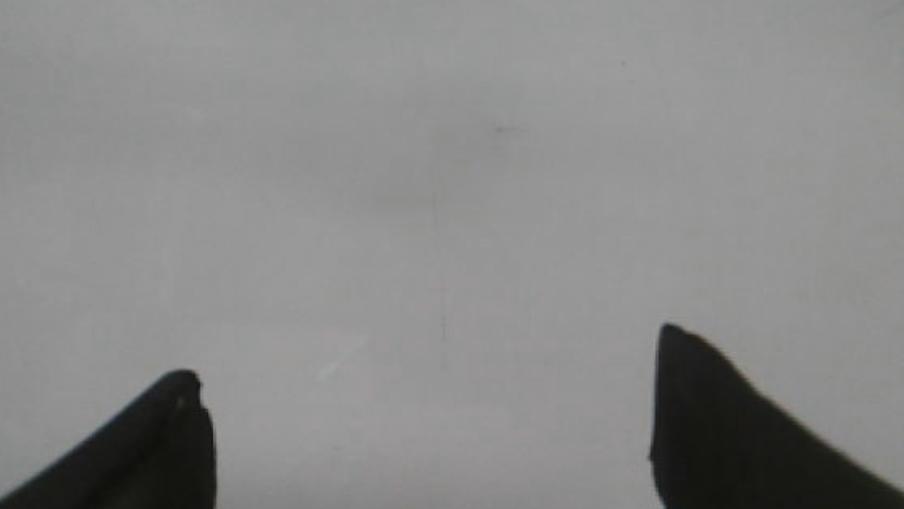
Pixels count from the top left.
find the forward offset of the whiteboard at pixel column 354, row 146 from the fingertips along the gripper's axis About 22.5 cm, forward only.
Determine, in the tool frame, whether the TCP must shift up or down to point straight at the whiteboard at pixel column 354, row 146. Move down.
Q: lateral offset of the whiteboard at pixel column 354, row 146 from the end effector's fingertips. Probably 3.4 cm left.
